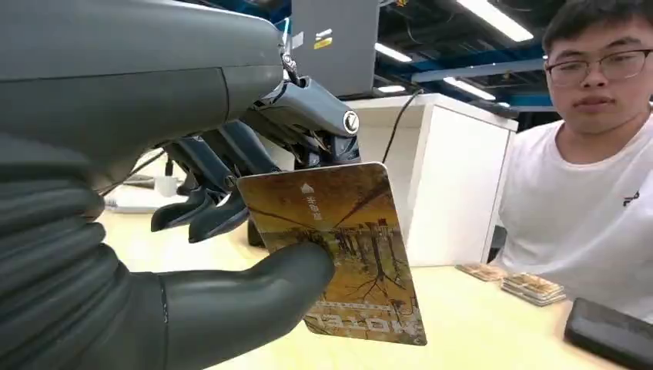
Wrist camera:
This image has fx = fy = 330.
Identify whichever of the point at (x=588, y=147) and the point at (x=611, y=66) lies farther from the camera.
Answer: It's the point at (x=588, y=147).
Estimate the distance from the camera to the point at (x=626, y=100). Round it.
Answer: Somewhere near 47 centimetres.
What is the distance between the point at (x=630, y=117) and the point at (x=607, y=47), measured point to point? Round it.
Answer: Close to 11 centimetres.
How far back from the lens is the point at (x=620, y=64)? Round it.
Answer: About 45 centimetres.
